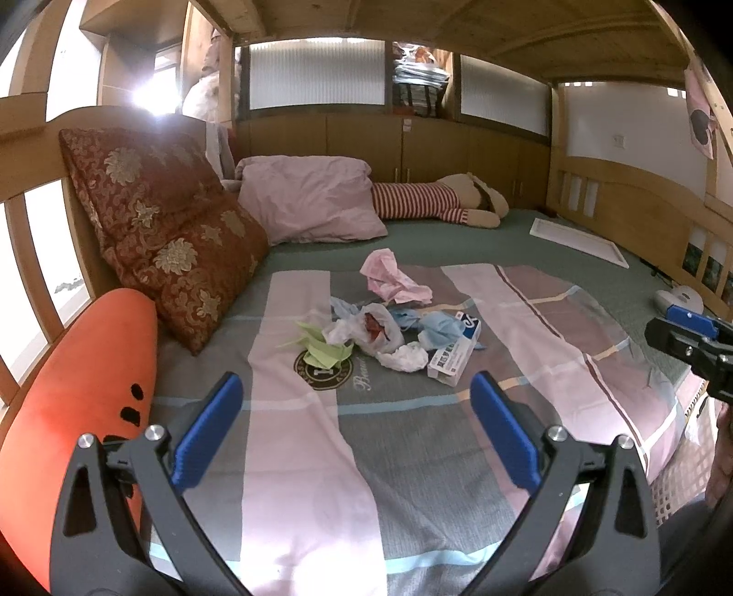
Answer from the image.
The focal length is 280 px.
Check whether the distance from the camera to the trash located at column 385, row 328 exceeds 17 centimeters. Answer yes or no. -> Yes.
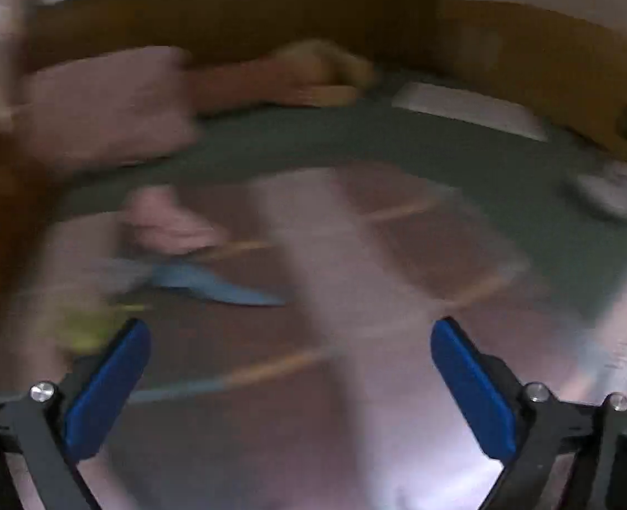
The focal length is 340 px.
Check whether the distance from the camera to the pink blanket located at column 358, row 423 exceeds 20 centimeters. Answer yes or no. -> Yes.
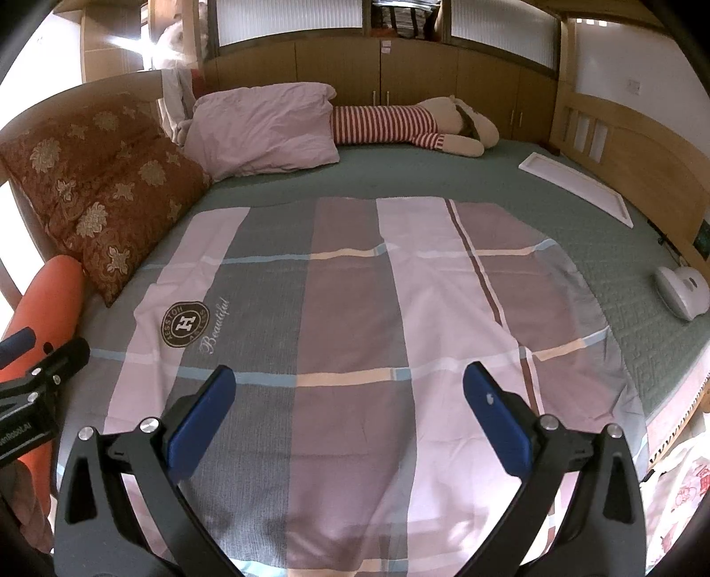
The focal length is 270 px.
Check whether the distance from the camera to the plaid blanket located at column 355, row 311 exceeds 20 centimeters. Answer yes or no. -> Yes.
